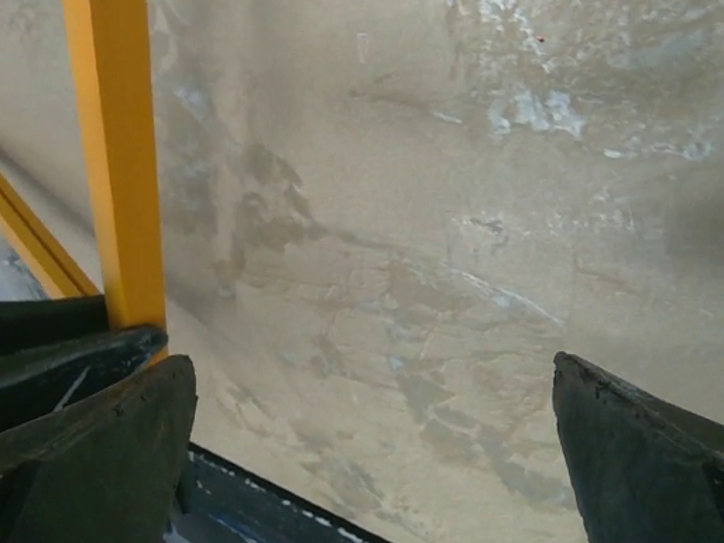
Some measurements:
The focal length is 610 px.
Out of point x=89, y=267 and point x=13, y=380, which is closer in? point x=13, y=380
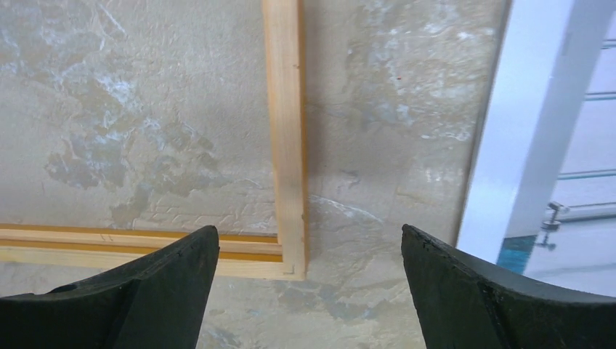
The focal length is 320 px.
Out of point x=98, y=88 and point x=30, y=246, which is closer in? point x=98, y=88
